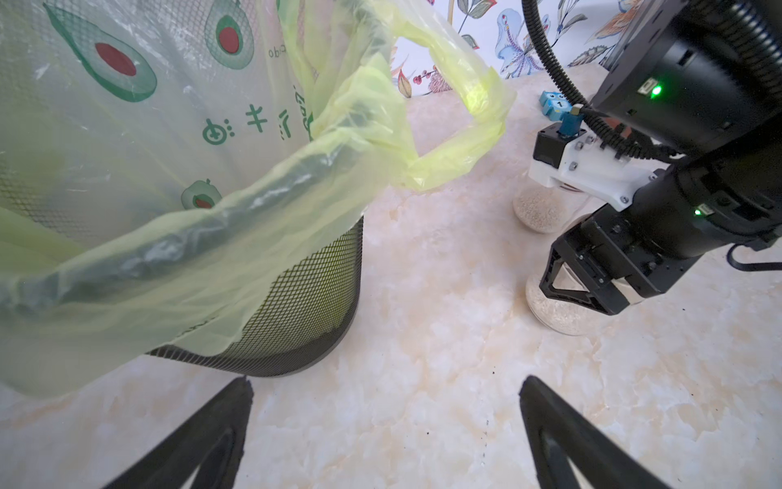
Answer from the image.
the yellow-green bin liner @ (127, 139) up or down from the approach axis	up
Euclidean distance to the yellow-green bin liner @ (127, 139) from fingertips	25.6 cm
